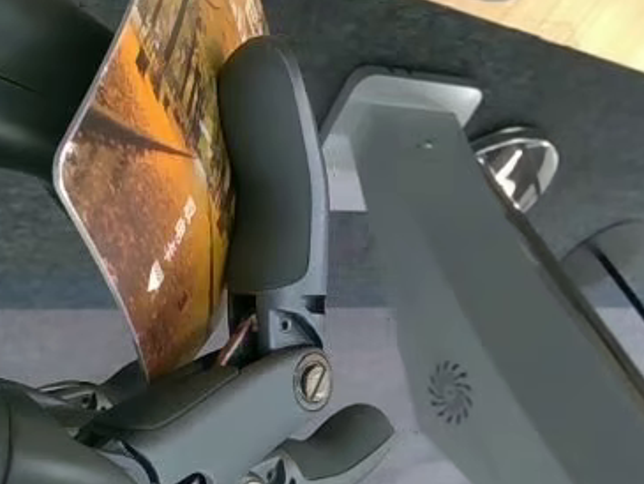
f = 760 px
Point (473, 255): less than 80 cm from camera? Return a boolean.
False
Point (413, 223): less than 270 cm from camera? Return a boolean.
True
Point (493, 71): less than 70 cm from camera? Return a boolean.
False
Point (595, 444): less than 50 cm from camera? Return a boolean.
False
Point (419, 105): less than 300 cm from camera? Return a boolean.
True
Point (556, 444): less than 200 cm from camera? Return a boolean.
True
